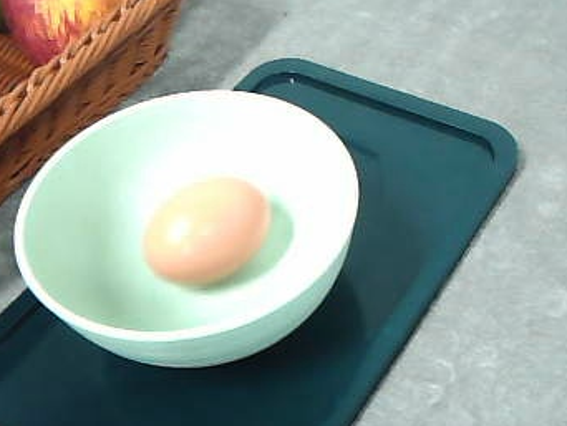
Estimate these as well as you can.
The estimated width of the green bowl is 5.1 in.
